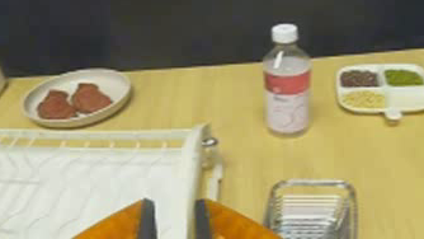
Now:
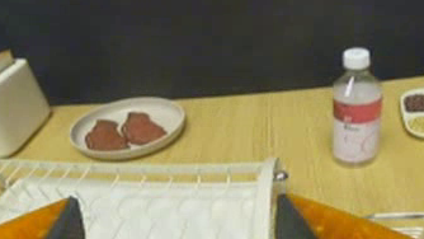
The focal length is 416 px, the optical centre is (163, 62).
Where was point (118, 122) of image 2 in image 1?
[68, 92]
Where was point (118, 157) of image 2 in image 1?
[67, 124]
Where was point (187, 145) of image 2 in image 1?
[132, 113]
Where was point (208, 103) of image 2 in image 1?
[155, 74]
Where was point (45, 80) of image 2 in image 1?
[1, 53]
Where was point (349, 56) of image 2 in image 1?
[278, 31]
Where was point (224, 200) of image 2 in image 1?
[159, 165]
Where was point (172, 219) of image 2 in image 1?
[112, 181]
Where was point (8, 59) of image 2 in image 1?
out of view
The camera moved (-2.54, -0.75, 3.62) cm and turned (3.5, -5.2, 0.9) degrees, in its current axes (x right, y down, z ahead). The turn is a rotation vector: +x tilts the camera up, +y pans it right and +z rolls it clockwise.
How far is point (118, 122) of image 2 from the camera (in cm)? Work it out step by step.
In image 1: (68, 92)
Lens distortion: too large to triangulate
Estimated depth ≈ 71.1 cm
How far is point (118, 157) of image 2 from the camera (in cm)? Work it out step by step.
In image 1: (67, 124)
Lens distortion: too large to triangulate
Estimated depth ≈ 59.8 cm
